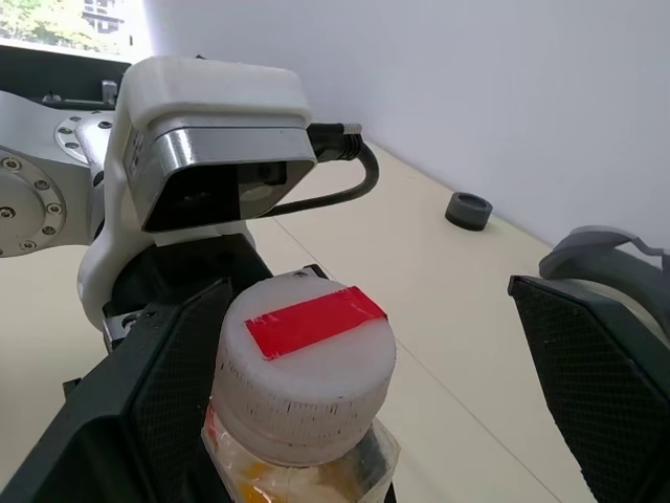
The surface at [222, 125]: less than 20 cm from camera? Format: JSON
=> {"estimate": true}
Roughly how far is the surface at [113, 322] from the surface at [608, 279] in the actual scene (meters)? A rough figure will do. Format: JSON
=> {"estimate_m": 0.55}
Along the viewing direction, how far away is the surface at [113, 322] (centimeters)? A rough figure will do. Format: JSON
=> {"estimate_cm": 13}
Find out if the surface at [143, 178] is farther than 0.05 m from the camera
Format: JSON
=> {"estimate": true}
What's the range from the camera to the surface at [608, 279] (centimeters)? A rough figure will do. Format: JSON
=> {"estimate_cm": 50}
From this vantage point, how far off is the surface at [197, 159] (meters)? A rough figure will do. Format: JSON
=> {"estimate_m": 0.09}
